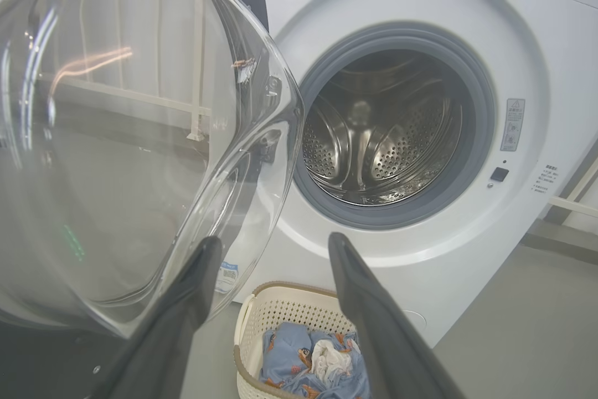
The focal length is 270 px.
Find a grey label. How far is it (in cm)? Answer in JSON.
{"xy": [515, 104], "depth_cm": 39.1}
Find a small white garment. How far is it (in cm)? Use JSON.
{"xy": [330, 361], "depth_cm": 48.4}
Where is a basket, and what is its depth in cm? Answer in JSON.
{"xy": [281, 302], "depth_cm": 57.8}
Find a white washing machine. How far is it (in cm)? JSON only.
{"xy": [463, 92], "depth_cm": 39.9}
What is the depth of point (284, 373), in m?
0.486
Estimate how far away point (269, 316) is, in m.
0.581
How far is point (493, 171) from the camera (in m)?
0.439
